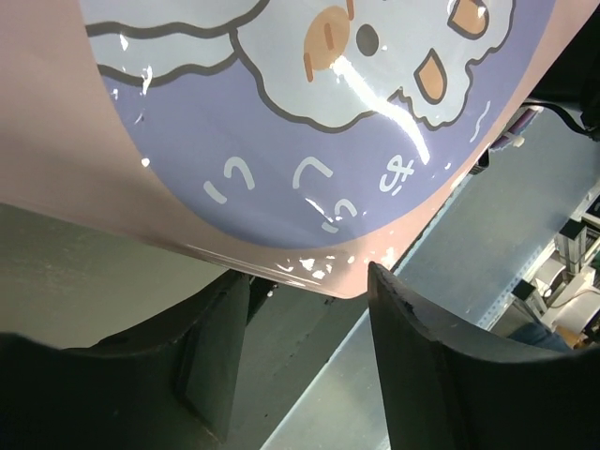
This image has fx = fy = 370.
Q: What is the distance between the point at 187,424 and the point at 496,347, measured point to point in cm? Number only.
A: 6.4
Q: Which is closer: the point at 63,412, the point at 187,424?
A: point at 63,412
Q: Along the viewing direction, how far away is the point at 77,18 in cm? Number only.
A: 6.2
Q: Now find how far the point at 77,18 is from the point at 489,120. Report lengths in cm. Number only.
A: 15.4
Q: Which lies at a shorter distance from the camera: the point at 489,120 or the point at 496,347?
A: point at 496,347
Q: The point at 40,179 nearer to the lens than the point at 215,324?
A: yes
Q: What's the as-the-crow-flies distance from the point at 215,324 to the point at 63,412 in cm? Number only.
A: 5.4
